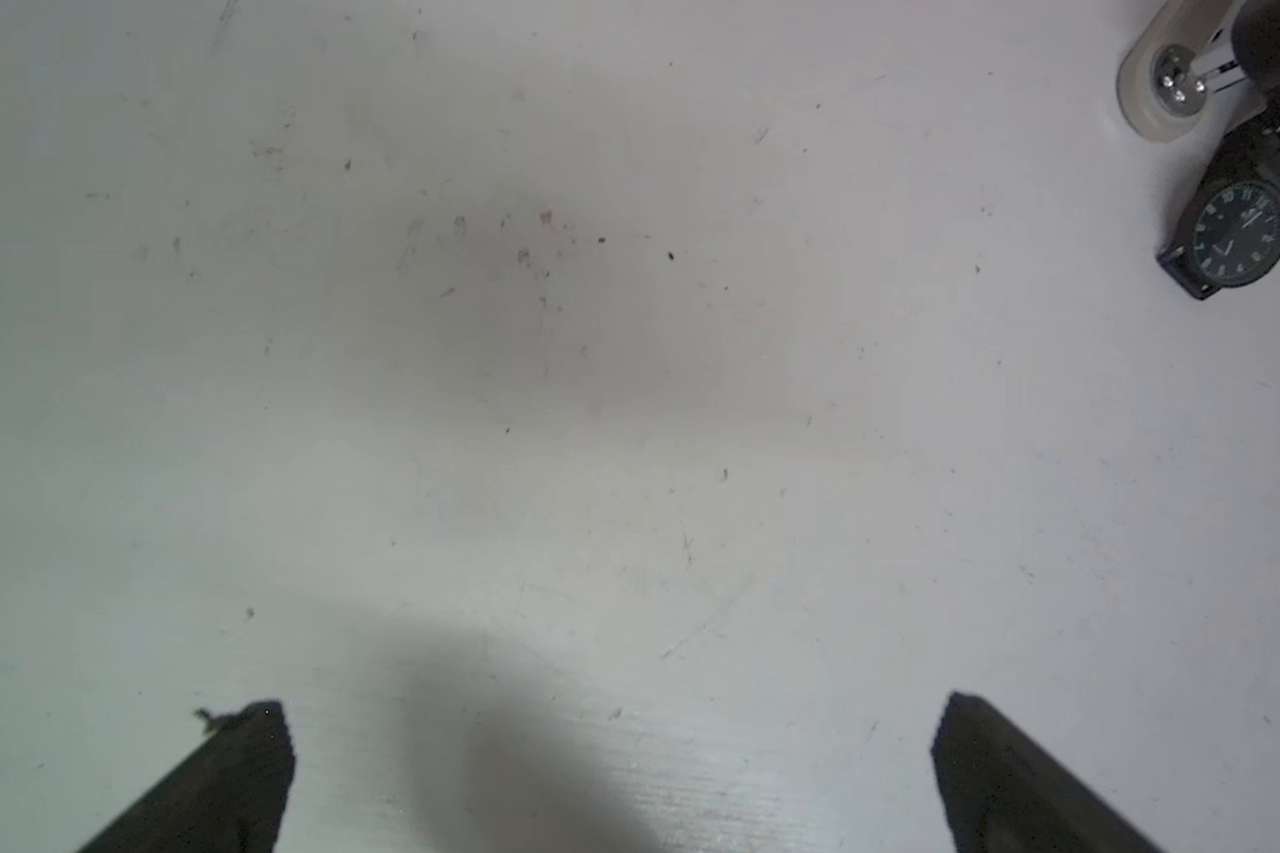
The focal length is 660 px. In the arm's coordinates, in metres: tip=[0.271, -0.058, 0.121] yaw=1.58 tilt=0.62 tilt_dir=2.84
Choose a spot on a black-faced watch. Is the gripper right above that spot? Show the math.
Black-faced watch: at (1235, 238)
Where the gripper would land: (538, 579)
Error right in the picture ≈ 0.271 m
Error up in the picture ≈ 0.112 m
Picture right, in the arm's axes = (cos(yaw), sin(yaw)) = (cos(1.58), sin(1.58)) = (-0.009, 1.000)
Picture up, in the arm's axes = (-sin(yaw), cos(yaw)) = (-1.000, -0.009)
Move = error right · picture right + error up · picture up = 0.271 · (-0.009, 1.000) + 0.112 · (-1.000, -0.009) = (-0.114, 0.270) m
Goal = tip + move = (0.271, -0.058) + (-0.114, 0.270) = (0.157, 0.212) m
Distance to move = √((-0.114)² + 0.270²) = 0.293 m
Lined up (within 0.02 m)? 0.293 ≥ 0.02, so no
